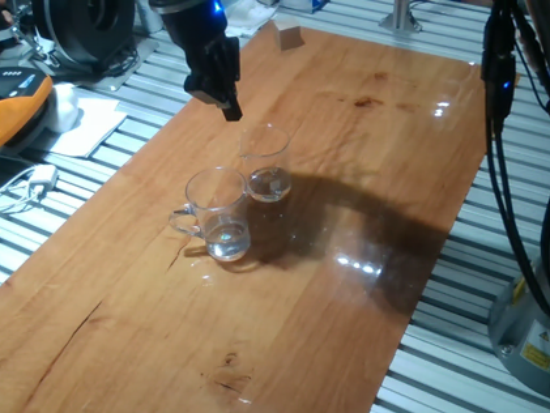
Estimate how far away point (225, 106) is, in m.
0.811
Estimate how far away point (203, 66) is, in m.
0.749
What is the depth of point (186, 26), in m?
0.716
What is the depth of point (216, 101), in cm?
78.1
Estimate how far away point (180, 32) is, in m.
0.723
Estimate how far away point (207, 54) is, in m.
0.755
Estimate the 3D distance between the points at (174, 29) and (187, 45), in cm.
2.3
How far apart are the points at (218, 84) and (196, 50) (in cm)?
6.0
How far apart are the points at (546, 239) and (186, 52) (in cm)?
48.9
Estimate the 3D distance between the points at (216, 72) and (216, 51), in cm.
2.7
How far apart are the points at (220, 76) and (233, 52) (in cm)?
6.0
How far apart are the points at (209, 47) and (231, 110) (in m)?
0.093
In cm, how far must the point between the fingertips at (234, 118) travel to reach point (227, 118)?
2.0
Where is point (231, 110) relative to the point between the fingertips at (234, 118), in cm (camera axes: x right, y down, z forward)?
-0.1, -0.7, -2.2
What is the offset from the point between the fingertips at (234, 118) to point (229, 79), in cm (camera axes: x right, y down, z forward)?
-0.2, -4.5, -3.9
